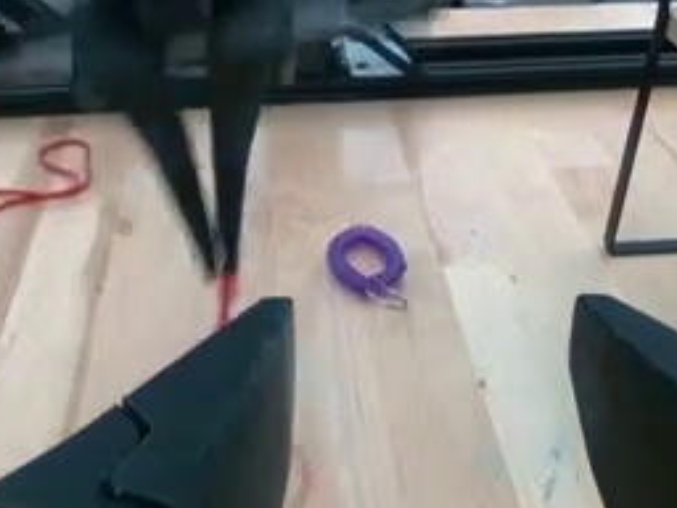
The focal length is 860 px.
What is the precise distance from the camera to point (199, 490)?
2.55 inches

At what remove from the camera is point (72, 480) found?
0.063 m

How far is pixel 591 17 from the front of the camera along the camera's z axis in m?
0.779

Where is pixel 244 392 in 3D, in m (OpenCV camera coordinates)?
(-0.008, 0.012, 0.078)

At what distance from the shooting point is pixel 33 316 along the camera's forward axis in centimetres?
45.3

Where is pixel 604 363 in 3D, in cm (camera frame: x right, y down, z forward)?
(2.9, 1.2, 9.5)

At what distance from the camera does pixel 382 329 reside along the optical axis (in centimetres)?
44.5

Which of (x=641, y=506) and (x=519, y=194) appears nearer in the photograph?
(x=641, y=506)

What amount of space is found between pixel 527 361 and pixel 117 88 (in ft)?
0.818

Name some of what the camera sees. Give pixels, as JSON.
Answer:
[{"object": "purple ring", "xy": [366, 257]}]

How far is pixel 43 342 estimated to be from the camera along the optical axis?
1.431ft

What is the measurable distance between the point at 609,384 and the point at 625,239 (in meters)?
0.434

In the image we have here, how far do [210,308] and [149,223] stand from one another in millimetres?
90

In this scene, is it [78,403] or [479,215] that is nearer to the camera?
[78,403]

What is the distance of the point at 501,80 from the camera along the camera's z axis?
2.157 feet

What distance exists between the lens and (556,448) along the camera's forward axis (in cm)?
38.0

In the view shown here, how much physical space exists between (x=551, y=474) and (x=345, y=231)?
0.627ft

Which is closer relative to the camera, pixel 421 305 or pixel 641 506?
pixel 641 506
